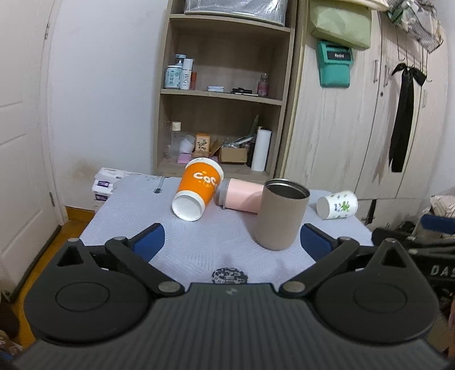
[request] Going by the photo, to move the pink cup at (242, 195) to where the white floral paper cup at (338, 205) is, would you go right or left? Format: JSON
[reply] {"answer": "right"}
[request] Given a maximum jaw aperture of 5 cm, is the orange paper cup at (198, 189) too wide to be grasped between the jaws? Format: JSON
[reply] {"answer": true}
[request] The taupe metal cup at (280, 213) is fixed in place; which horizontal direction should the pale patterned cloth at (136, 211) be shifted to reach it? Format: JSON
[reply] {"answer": "right"}
